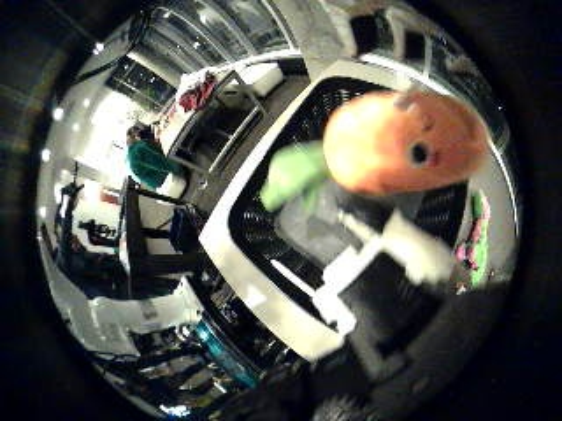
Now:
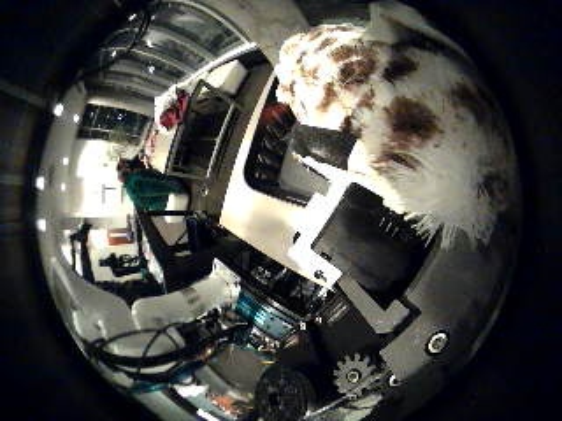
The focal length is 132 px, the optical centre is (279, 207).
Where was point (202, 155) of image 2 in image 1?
[213, 147]
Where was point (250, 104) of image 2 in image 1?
[275, 111]
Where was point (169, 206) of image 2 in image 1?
[163, 187]
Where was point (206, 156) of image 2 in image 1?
[216, 149]
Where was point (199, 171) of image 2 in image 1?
[204, 161]
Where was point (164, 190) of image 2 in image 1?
[164, 167]
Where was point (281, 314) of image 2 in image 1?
[237, 356]
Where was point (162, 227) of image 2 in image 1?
[150, 206]
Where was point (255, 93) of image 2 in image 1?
[284, 102]
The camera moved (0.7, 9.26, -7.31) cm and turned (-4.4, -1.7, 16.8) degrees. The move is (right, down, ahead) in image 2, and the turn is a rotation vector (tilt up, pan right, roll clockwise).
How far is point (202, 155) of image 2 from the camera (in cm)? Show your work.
Match in image 1: (213, 147)
Lens distortion: too large to triangulate
Estimated depth ~ 163.8 cm
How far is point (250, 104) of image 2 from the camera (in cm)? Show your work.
Match in image 1: (275, 111)
Lens distortion: too large to triangulate
Estimated depth ~ 133.0 cm
